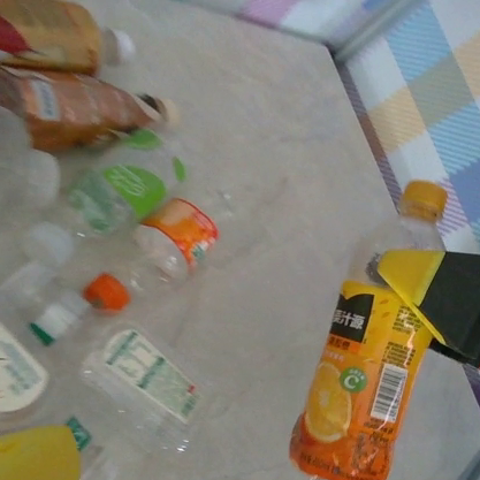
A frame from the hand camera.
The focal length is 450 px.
**Quick check: fingertips to the bottle at <348, 425>, along the approach axis, how far? Answer in millimeters. Leave out the unit.**
137

**Is the white barcode label at <387, 403> positioned to the left or right of the gripper in this frame?**
right

**What's the distance from the claw tips to the white cap at <48, 244>? Answer in millimeters. Leave out the unit.**
280

**How far forward must the end effector still travel before its fingertips draw even with the white barcode label at <387, 403>? Answer in millimeters. Leave out the unit.**
143

**Checking alignment with the bottle at <348, 425>: does the arm go left or right?**
right

